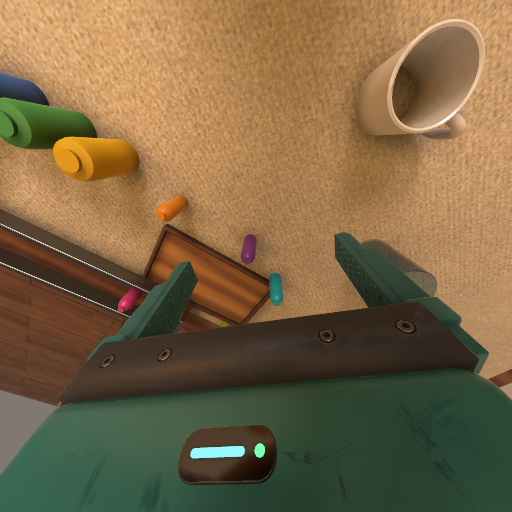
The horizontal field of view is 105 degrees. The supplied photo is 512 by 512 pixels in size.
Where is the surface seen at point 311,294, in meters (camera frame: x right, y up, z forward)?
(0.110, -0.076, 0.388)

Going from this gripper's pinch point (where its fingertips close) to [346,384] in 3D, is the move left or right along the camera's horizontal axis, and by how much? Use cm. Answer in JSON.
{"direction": "right", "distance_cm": 1.6}

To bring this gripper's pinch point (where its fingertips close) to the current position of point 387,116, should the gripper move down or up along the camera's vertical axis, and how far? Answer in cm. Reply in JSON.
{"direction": "up", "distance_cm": 13.7}

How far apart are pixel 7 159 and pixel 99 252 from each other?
0.566ft

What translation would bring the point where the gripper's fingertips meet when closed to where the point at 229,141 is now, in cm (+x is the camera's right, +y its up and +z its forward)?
(-4.0, 15.8, 11.3)

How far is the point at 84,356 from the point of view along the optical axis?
1.78 m

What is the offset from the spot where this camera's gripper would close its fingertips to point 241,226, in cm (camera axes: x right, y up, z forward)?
(-2.8, 5.1, 17.2)

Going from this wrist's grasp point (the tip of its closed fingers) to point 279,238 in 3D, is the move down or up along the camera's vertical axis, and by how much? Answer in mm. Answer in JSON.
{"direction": "up", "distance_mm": 32}

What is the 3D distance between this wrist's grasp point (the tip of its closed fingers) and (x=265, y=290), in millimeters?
238

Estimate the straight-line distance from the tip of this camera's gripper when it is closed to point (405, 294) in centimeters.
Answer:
9.4

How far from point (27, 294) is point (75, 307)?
1.091ft

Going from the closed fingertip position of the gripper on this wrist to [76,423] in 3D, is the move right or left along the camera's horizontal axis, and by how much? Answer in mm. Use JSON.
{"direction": "left", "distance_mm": 48}

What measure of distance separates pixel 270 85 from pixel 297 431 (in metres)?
0.31

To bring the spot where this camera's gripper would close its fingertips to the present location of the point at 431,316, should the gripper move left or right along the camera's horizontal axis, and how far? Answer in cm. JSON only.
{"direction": "right", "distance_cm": 4.4}

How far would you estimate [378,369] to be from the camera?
0.04 meters

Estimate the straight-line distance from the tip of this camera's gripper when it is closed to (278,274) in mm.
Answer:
217

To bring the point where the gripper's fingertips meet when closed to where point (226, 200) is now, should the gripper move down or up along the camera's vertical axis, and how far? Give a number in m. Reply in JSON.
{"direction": "up", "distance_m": 0.089}

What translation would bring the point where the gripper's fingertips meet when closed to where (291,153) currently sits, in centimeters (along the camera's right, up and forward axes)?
(4.5, 14.4, 11.7)

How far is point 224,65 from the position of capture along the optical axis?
0.23m

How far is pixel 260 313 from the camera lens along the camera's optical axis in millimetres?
418
